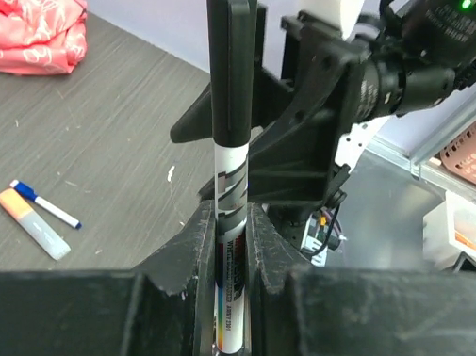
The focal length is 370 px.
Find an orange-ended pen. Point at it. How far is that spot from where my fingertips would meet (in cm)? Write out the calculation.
Where the fingertips would meet: pixel (227, 209), depth ≈ 14.9 cm
Orange-ended pen: pixel (9, 199), depth ≈ 47.4 cm
Ahead = object depth − fingertip depth = 47.4 − 14.9 = 32.5 cm
Right of the fingertips ≈ -28.7 cm
Down from the fingertips ≈ 2.4 cm
Distance = √(ahead² + right² + down²) = √(32.5² + (-28.7)² + 2.4²) = 43.4 cm
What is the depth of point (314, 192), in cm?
23.8
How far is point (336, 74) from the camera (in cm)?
19.5
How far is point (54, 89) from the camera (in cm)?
62.7
